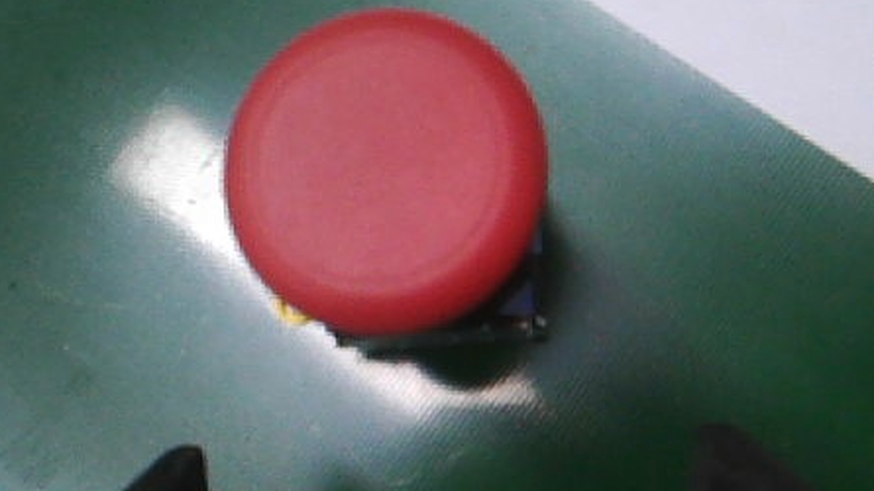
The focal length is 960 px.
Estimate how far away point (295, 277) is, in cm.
10.9
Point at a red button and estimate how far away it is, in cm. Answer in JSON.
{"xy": [389, 162], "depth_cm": 10.9}
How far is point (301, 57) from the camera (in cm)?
11.4
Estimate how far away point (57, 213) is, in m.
0.190
